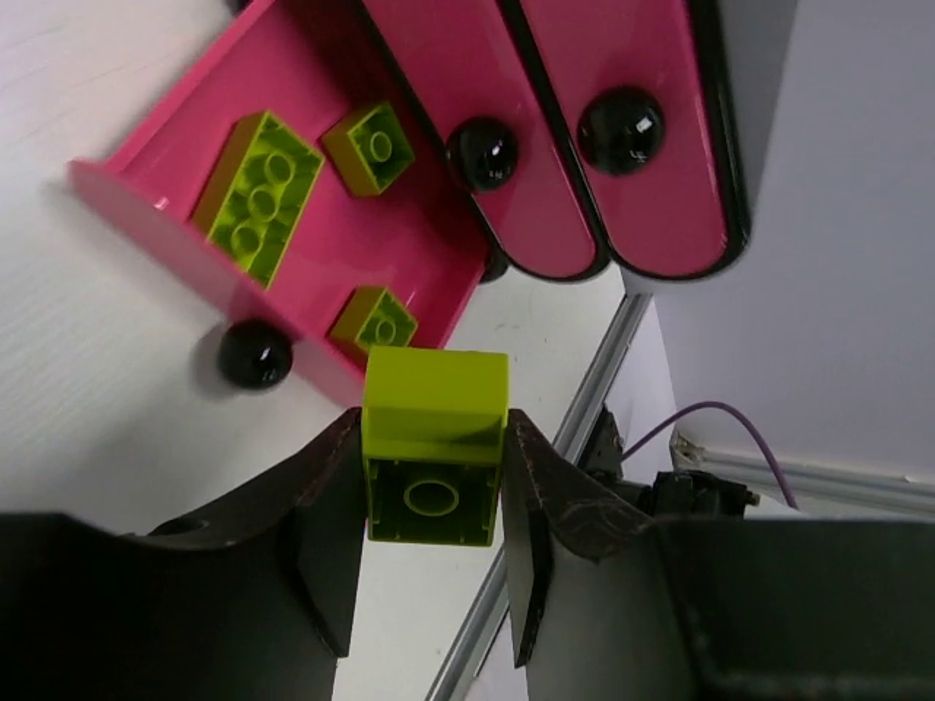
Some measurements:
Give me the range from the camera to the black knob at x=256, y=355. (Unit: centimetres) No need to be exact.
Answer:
22 cm
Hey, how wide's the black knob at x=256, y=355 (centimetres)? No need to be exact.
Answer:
3 cm
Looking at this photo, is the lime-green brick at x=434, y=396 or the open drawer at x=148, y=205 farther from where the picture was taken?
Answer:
the open drawer
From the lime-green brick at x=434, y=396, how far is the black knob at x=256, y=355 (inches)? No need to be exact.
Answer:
5 in
